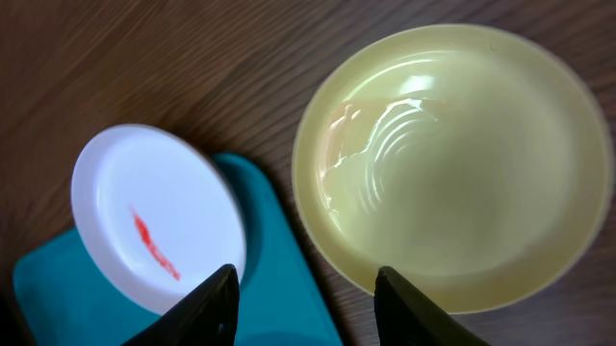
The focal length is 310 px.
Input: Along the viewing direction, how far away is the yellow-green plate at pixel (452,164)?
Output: 21.8 centimetres.
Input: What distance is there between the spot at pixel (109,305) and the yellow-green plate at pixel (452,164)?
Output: 40.2 centimetres.
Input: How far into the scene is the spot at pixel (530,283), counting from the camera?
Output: 20.4 centimetres.
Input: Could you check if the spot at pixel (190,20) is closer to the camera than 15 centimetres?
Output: No.
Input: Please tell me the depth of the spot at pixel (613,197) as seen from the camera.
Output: 18.9 centimetres.
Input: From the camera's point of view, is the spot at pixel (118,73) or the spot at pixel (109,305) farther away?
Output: The spot at pixel (109,305).
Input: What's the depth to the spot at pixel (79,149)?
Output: 34.8 centimetres.
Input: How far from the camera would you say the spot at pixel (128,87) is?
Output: 31.1 centimetres.
